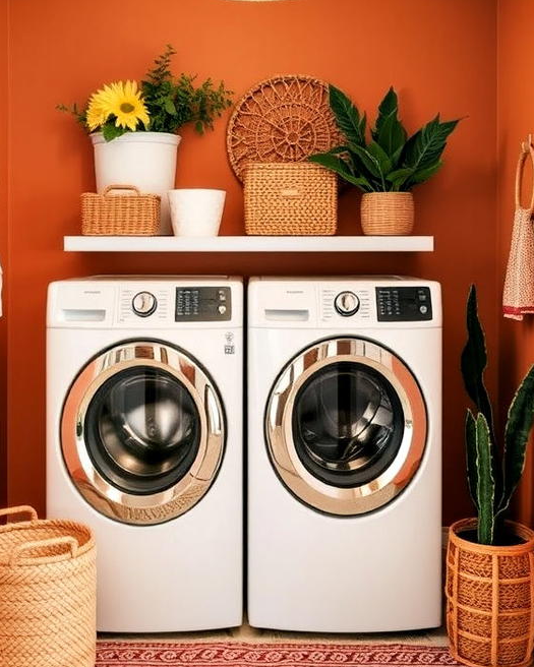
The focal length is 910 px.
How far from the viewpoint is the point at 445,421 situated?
3.60 m

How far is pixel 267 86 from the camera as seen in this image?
11.5ft

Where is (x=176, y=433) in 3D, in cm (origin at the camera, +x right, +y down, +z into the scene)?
(-30, 33, 305)

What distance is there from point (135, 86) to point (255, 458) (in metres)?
1.40

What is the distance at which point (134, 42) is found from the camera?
348 cm

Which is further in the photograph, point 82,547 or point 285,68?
point 285,68

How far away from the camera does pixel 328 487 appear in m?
3.03

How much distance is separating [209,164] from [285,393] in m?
1.06

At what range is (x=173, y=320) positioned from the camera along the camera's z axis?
2.99m

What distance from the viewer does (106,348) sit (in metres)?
2.99

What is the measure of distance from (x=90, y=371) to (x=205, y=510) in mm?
599

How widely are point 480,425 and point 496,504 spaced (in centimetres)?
38

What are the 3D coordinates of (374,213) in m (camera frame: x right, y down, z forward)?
(0.39, -0.43, 3.24)

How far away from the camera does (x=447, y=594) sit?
3.03 meters

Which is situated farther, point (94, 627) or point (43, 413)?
point (43, 413)

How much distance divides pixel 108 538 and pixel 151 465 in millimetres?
272

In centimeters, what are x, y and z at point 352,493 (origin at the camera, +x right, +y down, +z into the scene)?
(28, 53, 303)

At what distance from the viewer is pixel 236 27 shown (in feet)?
11.5

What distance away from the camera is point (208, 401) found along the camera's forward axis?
3.00 m

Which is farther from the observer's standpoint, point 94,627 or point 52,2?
point 52,2

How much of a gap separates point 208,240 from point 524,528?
144cm
